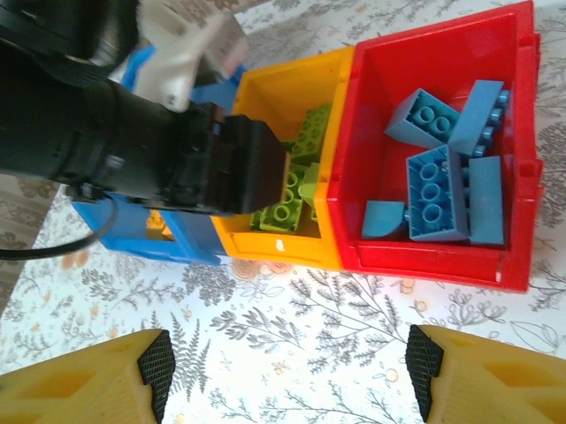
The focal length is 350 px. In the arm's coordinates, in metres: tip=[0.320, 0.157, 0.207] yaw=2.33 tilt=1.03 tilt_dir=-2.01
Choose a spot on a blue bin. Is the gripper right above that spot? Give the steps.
Blue bin: at (197, 243)
Going straight down, the gripper lands at: (430, 370)
Gap right in the picture ≈ -0.172 m
Gap up in the picture ≈ 0.114 m
Picture right, in the arm's axes = (cos(yaw), sin(yaw)) = (cos(2.33), sin(2.33)) = (-0.688, 0.725)
Picture up, in the arm's axes = (-sin(yaw), cos(yaw)) = (-0.725, -0.688)
Move = gap right · picture right + gap up · picture up = -0.172 · (-0.688, 0.725) + 0.114 · (-0.725, -0.688) = (0.036, -0.203) m
New position = tip + move = (0.320, 0.157) + (0.036, -0.203) = (0.356, -0.046) m
Length of the move = √(0.036² + (-0.203)²) = 0.206 m
Lined up (within 0.02 m)? 0.206 ≥ 0.02, so no
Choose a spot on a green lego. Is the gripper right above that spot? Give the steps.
Green lego: at (307, 147)
Going straight down, the gripper lands at: (430, 370)
Gap right in the picture ≈ -0.063 m
Gap up in the picture ≈ 0.192 m
Picture right, in the arm's axes = (cos(yaw), sin(yaw)) = (cos(2.33), sin(2.33)) = (-0.688, 0.725)
Picture up, in the arm's axes = (-sin(yaw), cos(yaw)) = (-0.725, -0.688)
Move = gap right · picture right + gap up · picture up = -0.063 · (-0.688, 0.725) + 0.192 · (-0.725, -0.688) = (-0.096, -0.178) m
New position = tip + move = (0.320, 0.157) + (-0.096, -0.178) = (0.224, -0.021) m
Length of the move = √((-0.096)² + (-0.178)²) = 0.202 m
Lined up (within 0.02 m)? 0.202 ≥ 0.02, so no
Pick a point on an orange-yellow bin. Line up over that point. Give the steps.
Orange-yellow bin: at (276, 94)
Going straight down, the gripper lands at: (430, 370)
Gap right in the picture ≈ -0.086 m
Gap up in the picture ≈ 0.258 m
Picture right, in the arm's axes = (cos(yaw), sin(yaw)) = (cos(2.33), sin(2.33)) = (-0.688, 0.725)
Picture up, in the arm's axes = (-sin(yaw), cos(yaw)) = (-0.725, -0.688)
Move = gap right · picture right + gap up · picture up = -0.086 · (-0.688, 0.725) + 0.258 · (-0.725, -0.688) = (-0.128, -0.240) m
New position = tip + move = (0.320, 0.157) + (-0.128, -0.240) = (0.192, -0.083) m
Length of the move = √((-0.128)² + (-0.240)²) = 0.272 m
Lined up before the move (within 0.02 m)? 0.272 ≥ 0.02, so no
